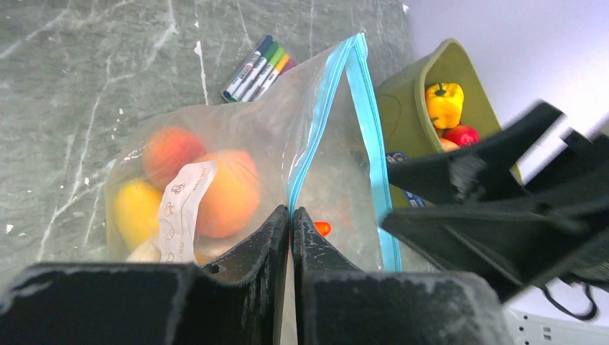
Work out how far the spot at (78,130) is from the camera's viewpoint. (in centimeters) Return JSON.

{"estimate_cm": 30.3}

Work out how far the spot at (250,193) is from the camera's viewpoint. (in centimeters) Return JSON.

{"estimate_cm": 27.2}

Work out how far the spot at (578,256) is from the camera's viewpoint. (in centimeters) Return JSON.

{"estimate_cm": 14.4}

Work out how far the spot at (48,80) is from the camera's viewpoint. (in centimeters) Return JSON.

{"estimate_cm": 29.5}

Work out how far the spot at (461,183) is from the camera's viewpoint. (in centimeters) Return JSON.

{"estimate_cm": 23.0}

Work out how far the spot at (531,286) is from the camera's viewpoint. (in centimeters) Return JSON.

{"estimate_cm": 15.9}

